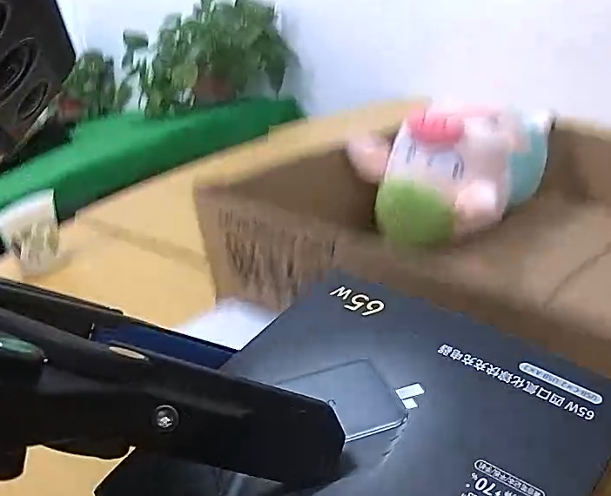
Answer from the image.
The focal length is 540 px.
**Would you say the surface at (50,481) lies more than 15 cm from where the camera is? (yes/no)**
Yes

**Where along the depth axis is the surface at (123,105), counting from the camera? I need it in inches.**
~76.0 in

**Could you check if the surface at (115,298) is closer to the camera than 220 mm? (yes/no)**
No

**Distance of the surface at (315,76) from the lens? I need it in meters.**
~1.396 m

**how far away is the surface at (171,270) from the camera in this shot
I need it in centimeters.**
~45.4 cm

